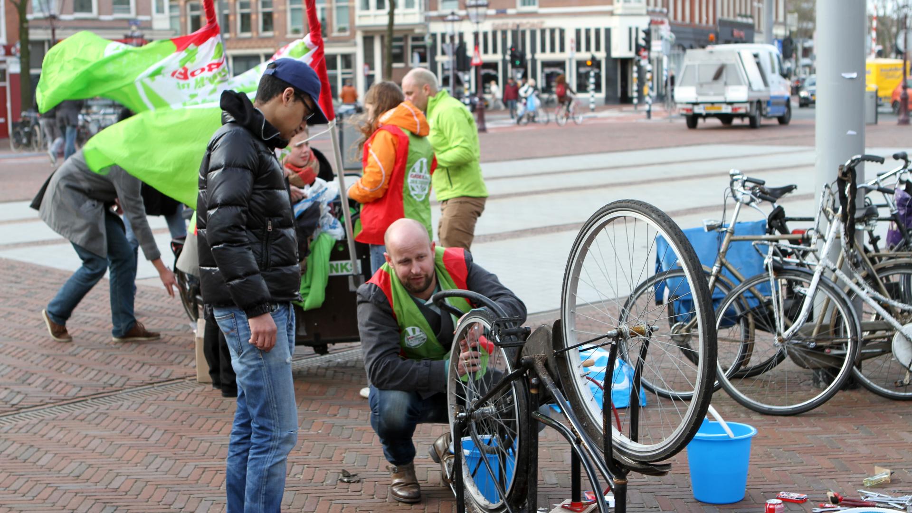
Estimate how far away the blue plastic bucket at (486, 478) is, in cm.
380.3
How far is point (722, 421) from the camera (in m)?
3.777
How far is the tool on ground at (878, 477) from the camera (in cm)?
405.9
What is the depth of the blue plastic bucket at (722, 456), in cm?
391.2
